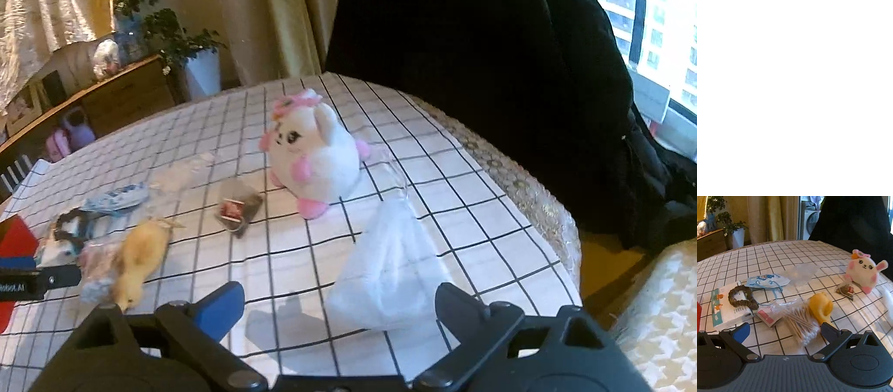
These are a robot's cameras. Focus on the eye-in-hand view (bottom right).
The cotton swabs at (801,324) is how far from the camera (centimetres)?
18.7 cm
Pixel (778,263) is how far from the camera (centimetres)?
37.8 cm
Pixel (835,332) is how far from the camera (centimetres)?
9.9 cm
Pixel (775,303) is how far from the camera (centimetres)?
23.6 cm
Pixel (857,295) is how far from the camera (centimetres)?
28.1 cm
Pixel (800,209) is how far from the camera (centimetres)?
125.5 cm
